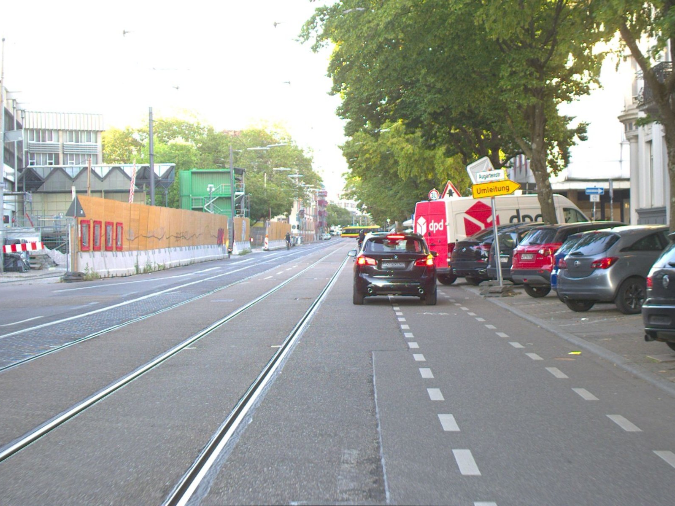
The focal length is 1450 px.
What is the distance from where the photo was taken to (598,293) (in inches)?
968

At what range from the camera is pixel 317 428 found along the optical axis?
11435 mm

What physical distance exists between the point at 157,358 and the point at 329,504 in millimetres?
10090

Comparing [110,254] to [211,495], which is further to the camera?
[110,254]

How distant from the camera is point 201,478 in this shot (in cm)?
902

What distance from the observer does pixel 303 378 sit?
50.3 ft

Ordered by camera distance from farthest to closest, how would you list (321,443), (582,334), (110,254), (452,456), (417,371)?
(110,254) > (582,334) > (417,371) > (321,443) > (452,456)

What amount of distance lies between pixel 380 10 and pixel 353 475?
91.8 ft

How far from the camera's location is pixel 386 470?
937 centimetres

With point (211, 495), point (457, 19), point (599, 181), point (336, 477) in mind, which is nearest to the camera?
point (211, 495)

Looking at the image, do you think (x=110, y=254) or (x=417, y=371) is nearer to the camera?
(x=417, y=371)

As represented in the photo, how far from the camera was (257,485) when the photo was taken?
29.2ft

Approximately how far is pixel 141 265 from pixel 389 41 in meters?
29.1

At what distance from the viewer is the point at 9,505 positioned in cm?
820

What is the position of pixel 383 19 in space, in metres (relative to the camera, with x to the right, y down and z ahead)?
(1.03, -5.21, 32.44)

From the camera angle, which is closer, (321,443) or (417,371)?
(321,443)

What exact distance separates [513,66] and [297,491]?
28501mm

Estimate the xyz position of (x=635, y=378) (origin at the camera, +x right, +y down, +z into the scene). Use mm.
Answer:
(3126, 1310, 15192)

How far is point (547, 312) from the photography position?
26763mm

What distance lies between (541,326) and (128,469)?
1525 centimetres

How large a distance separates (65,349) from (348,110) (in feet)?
98.2

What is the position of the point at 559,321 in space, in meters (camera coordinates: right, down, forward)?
(3.71, 1.15, 24.22)

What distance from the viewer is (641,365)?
16.2 metres
